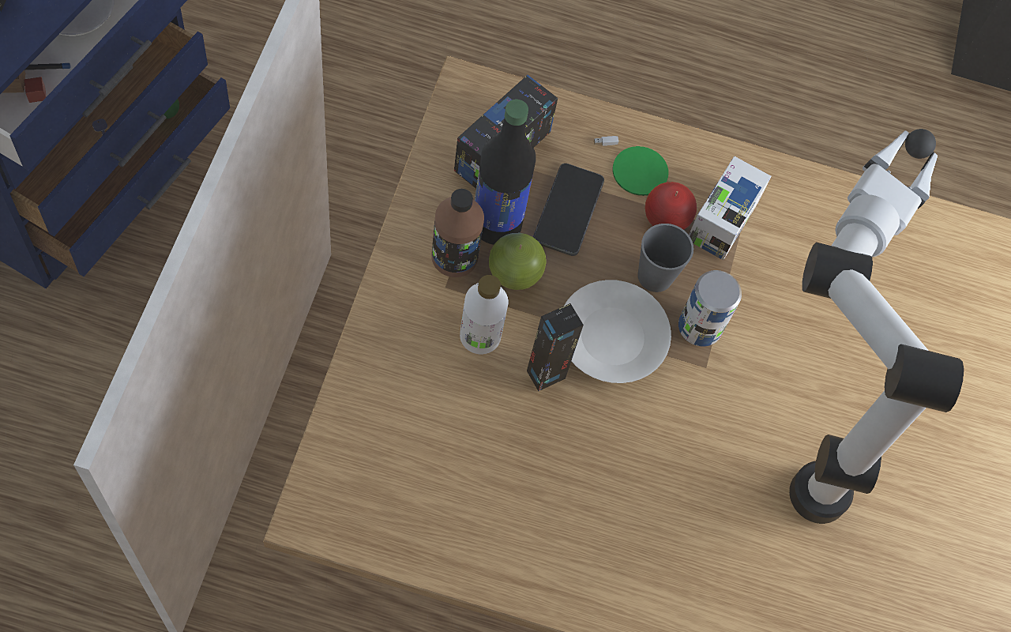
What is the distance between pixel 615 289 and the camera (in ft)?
6.565

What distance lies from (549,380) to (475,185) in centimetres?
34.2

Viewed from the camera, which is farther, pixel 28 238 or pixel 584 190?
pixel 28 238

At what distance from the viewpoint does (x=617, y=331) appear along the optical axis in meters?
1.986

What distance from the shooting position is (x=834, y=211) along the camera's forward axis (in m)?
2.116

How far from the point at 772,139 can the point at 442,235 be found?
1.467m

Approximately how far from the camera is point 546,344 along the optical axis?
1.816 meters

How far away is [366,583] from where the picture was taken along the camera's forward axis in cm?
262.3

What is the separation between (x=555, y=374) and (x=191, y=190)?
133.9 cm

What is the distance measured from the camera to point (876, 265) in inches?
81.89

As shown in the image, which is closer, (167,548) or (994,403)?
(994,403)

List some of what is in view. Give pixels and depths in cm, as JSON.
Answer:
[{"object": "bottle", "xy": [505, 175], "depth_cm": 186.3}]

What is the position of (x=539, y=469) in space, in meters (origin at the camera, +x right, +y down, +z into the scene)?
(0.046, 0.212, 1.887)

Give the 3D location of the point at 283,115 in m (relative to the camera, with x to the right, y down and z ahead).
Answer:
(-0.350, -0.316, 2.156)

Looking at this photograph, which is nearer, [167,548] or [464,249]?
[464,249]

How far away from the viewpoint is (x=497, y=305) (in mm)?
1846

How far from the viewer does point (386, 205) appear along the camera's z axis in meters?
2.989

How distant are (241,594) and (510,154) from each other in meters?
1.175
